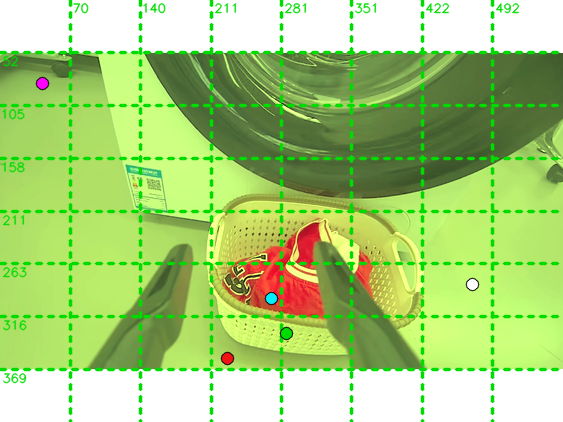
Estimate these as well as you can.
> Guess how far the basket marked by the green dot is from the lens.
394 millimeters.
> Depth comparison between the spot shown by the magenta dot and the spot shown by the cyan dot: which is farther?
The spot shown by the magenta dot.
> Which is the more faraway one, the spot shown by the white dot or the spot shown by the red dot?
The spot shown by the white dot.
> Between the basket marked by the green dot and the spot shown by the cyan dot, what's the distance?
61 millimeters.
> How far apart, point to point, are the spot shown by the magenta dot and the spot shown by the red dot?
998 millimeters.
